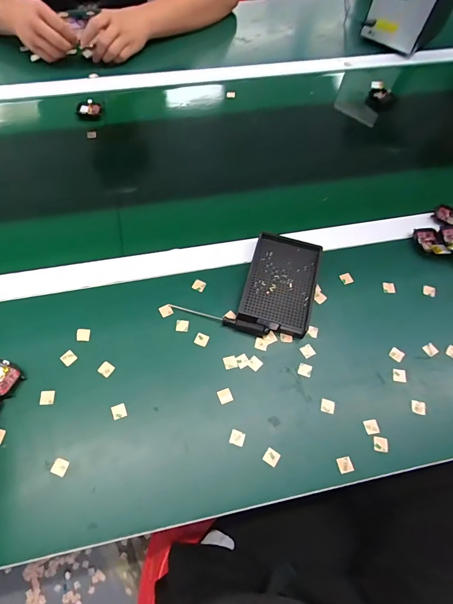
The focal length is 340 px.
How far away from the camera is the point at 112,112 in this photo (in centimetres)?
95.2

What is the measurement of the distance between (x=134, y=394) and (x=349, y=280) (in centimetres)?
33.1

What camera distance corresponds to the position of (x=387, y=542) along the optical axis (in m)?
0.404

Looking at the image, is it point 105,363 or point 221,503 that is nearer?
point 221,503

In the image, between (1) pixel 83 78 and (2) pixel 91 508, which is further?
(1) pixel 83 78

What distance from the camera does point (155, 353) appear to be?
41.2cm

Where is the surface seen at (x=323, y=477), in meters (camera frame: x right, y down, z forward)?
(0.104, 0.191, 0.365)

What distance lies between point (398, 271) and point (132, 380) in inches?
15.31

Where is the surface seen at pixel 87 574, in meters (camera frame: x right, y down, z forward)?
(-0.374, 0.736, 0.843)

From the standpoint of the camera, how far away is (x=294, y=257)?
1.592 feet

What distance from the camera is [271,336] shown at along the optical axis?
0.437 metres

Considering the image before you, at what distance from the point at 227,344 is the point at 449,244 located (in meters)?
0.360

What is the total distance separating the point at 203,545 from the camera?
1.613 feet

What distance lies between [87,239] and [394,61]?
1008 mm

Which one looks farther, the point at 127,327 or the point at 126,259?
the point at 126,259

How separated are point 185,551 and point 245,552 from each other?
99 mm

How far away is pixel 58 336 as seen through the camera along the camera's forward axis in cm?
41.3

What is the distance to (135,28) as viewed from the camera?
2.309 ft

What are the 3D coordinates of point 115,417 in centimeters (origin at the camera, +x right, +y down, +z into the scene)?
(-12.7, 13.3, 37.1)

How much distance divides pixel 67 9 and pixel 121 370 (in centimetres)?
93.7

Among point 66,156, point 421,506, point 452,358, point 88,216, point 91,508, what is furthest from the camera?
point 88,216

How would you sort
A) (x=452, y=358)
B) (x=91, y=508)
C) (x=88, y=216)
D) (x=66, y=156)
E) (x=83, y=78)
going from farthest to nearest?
(x=88, y=216)
(x=66, y=156)
(x=83, y=78)
(x=452, y=358)
(x=91, y=508)

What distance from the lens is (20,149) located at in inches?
40.05
